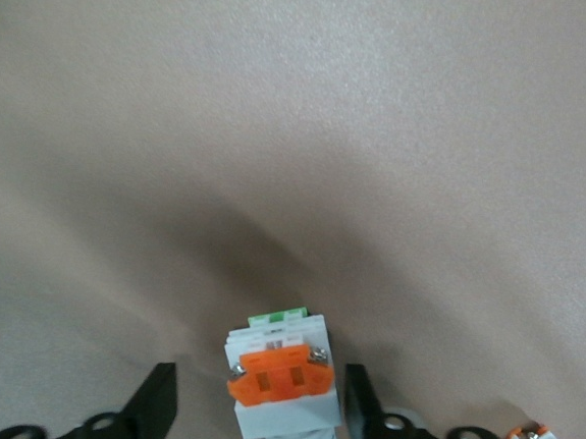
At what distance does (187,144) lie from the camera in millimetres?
142

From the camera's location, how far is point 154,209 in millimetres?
147

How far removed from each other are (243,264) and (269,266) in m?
0.010

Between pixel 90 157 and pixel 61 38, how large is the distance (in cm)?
4.0

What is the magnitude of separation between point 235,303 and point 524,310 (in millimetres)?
114

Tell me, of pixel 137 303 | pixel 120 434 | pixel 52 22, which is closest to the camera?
pixel 120 434

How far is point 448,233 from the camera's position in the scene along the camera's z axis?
0.487 feet

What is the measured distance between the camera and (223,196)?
146 mm

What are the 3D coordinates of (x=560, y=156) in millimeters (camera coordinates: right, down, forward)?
(95, -22, 142)

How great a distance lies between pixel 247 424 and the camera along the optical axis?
0.135 m

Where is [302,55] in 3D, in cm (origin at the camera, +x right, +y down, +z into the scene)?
(0.3, -5.5, 13.5)

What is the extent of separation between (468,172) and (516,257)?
0.039 metres

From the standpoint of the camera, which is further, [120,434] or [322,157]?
[322,157]

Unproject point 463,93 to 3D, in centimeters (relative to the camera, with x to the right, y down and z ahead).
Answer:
(5.8, -4.3, 13.7)

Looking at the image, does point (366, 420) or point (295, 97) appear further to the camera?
point (295, 97)

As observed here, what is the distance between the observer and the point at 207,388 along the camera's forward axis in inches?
6.48

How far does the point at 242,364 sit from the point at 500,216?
10.8 cm

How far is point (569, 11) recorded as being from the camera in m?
0.131

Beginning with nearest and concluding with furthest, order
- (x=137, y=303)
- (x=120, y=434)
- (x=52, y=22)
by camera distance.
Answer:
1. (x=120, y=434)
2. (x=52, y=22)
3. (x=137, y=303)

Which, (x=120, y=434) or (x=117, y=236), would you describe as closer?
(x=120, y=434)

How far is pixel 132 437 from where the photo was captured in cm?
11.2

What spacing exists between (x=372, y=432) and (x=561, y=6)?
14.5 cm

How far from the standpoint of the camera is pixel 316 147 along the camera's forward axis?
0.142 metres
